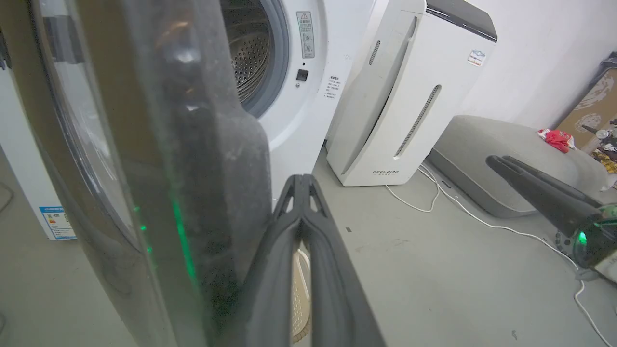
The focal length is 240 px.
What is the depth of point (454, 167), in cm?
121.8
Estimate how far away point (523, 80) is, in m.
1.222
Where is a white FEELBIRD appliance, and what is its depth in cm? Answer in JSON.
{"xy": [435, 36], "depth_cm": 67.5}
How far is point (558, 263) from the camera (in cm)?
100.6
